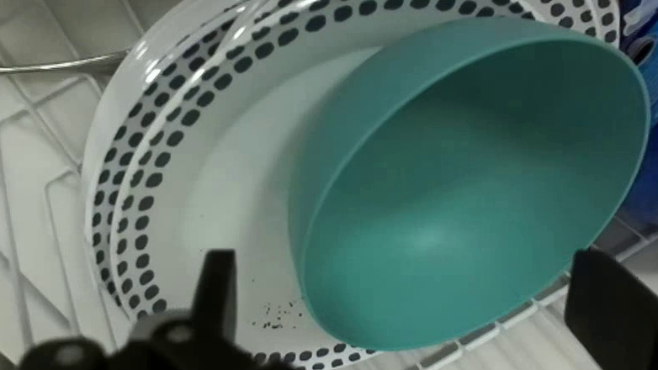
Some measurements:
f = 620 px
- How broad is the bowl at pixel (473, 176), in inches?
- I'd say 6.4 inches.
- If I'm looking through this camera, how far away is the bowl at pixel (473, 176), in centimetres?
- The depth is 33.2 centimetres.
